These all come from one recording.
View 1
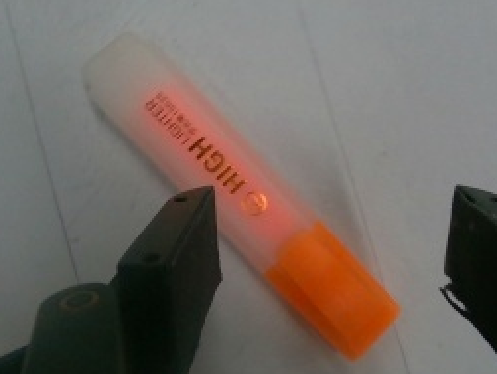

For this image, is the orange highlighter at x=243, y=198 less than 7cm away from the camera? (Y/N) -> N.
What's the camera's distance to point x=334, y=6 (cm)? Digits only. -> 15.1
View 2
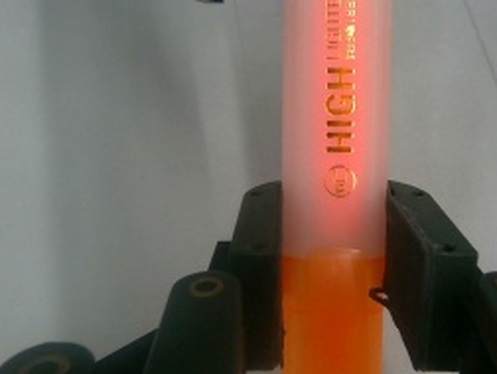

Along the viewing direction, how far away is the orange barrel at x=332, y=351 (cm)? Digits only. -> 8.0
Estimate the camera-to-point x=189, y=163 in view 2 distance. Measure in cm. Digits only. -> 15.9
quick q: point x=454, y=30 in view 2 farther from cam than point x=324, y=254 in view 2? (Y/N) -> Y.
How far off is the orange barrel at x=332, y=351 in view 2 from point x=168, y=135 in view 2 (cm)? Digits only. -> 10.8
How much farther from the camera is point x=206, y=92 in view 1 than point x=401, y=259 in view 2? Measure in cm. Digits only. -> 7.0
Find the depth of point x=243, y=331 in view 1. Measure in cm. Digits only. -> 14.2
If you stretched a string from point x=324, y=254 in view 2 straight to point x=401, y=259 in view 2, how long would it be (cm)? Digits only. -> 1.4
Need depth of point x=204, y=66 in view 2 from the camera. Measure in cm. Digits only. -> 17.2
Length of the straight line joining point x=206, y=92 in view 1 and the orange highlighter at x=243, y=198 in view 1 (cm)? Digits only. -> 4.0
